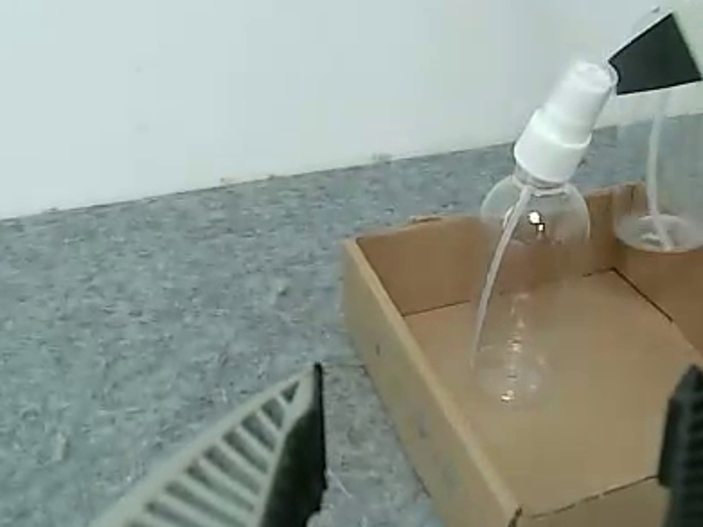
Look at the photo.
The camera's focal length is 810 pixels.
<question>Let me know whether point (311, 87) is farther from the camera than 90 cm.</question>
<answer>No.</answer>
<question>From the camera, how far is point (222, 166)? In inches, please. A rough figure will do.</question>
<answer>19 in.</answer>
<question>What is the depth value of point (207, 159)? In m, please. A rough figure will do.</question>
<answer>0.49 m.</answer>
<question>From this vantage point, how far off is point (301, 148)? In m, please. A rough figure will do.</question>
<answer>0.50 m.</answer>
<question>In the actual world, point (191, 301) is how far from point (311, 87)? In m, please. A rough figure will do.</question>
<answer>0.16 m.</answer>
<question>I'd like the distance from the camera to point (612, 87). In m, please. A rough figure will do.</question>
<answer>0.26 m.</answer>
